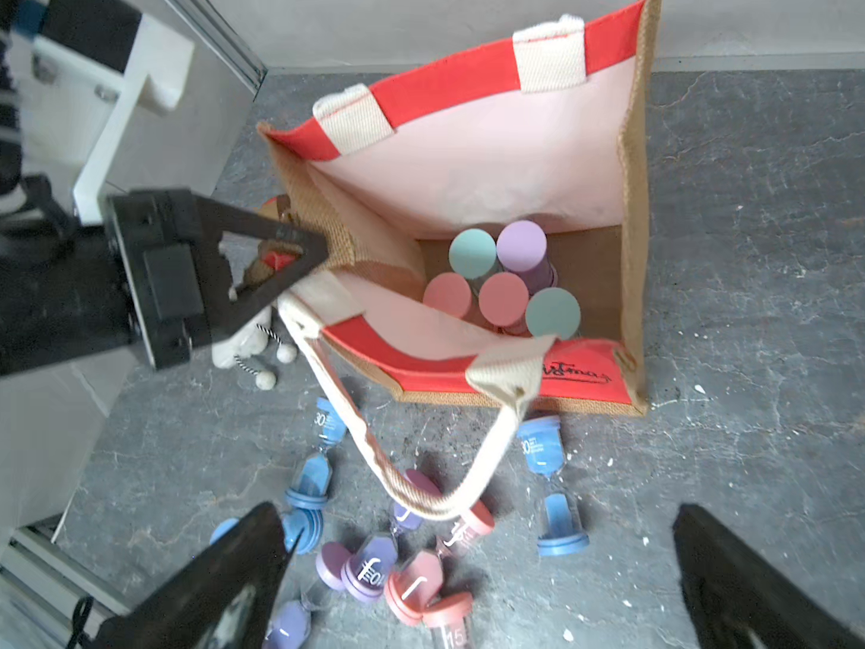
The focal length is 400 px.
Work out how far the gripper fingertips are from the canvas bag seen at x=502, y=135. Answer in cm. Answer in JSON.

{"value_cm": 23.8}

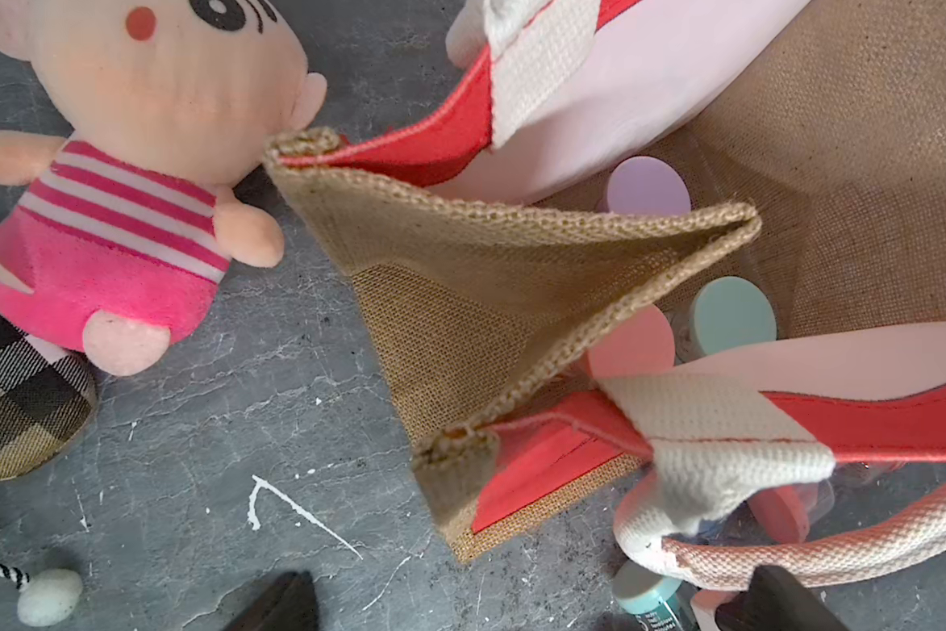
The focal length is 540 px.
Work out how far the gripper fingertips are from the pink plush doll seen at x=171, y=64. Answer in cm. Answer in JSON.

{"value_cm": 24.7}

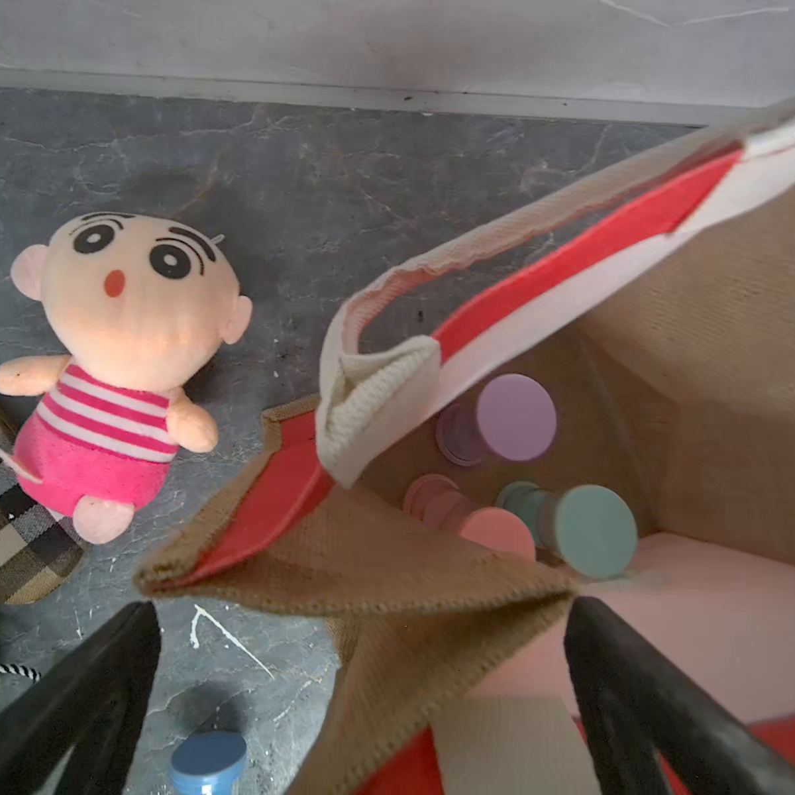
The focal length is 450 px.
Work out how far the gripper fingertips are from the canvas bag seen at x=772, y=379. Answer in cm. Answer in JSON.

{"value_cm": 22.1}

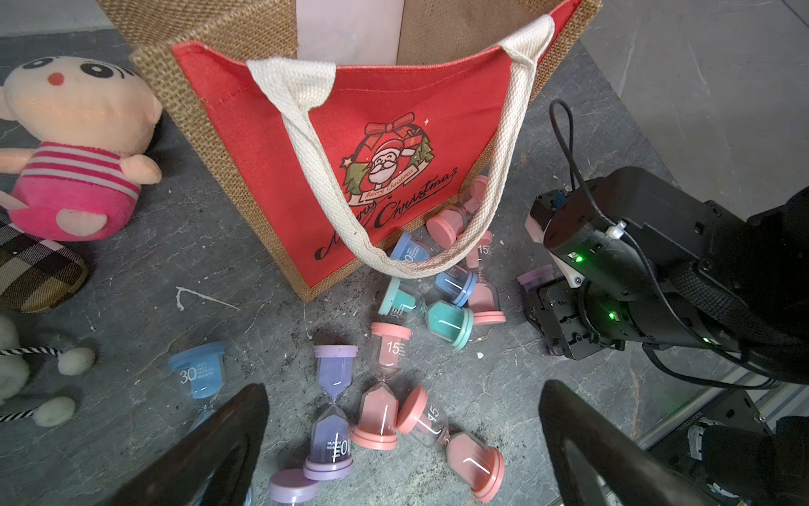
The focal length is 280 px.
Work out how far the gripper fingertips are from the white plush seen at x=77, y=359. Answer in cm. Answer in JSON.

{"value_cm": 34.2}

